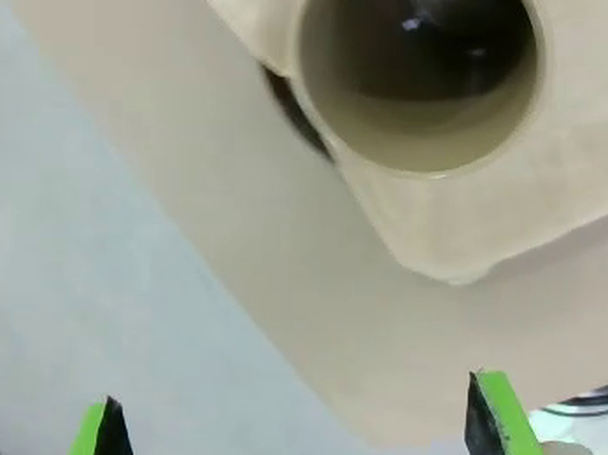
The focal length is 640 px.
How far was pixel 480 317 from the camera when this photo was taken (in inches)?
17.51

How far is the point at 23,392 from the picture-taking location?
7.665 ft

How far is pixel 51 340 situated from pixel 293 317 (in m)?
1.813

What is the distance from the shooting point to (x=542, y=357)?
44.6 cm

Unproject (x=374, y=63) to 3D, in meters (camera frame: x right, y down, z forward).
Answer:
(0.032, -0.072, 0.274)

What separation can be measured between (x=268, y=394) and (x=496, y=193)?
1.538 meters

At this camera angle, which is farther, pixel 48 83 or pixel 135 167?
pixel 48 83

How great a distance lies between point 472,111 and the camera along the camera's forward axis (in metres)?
0.259

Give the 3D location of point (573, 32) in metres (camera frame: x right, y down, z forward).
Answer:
(0.151, -0.105, 0.319)

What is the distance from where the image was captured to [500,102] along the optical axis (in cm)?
24.5

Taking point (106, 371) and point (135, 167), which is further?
point (106, 371)

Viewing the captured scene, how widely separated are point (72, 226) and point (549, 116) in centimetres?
159.7

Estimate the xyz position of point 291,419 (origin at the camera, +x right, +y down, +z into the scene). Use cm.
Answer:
(-3.2, 57.2, 183.8)

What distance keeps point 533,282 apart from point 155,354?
1.634 meters

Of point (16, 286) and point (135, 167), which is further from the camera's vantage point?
point (16, 286)

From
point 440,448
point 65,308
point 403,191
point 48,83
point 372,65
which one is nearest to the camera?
point 372,65

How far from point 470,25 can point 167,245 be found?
1397 mm

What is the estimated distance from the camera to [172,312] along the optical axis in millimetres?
1766

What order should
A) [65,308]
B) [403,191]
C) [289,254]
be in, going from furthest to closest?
[65,308] → [289,254] → [403,191]

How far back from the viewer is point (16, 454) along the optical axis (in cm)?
267.7

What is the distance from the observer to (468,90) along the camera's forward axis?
0.951 feet

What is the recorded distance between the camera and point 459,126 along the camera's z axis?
247 millimetres

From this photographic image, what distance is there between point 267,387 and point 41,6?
151.1cm
